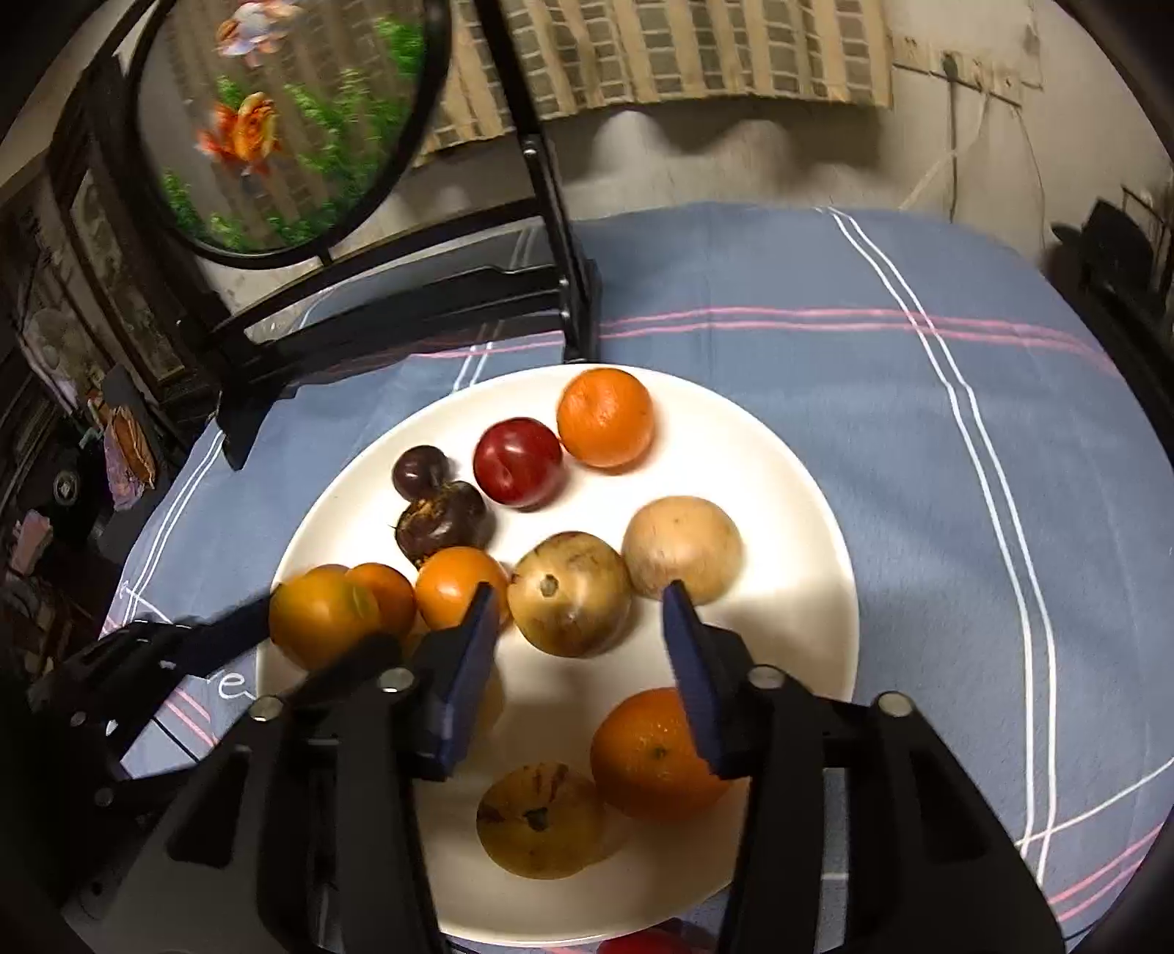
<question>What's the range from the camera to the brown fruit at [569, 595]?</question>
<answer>Approximately 14.7 cm.</answer>
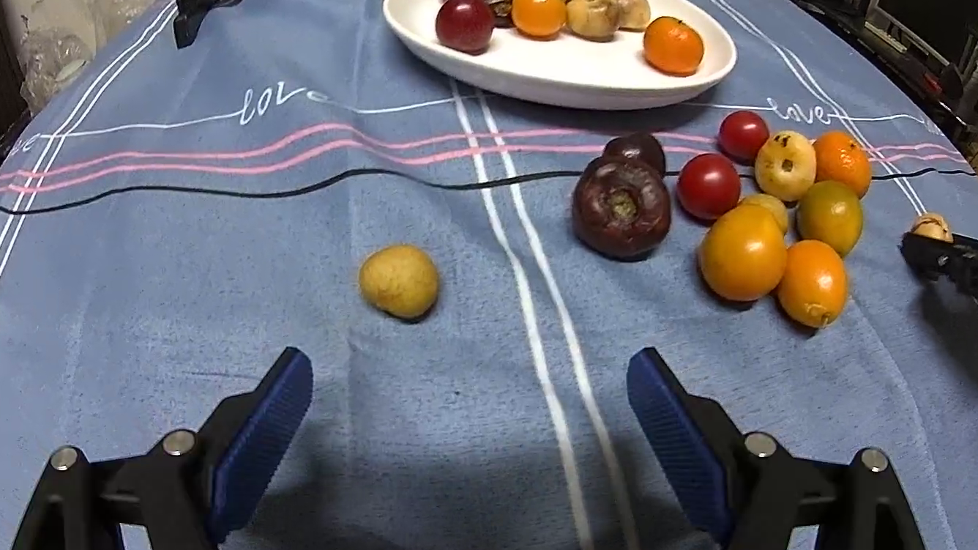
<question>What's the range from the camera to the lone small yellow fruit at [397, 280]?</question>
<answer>Approximately 14.9 cm.</answer>
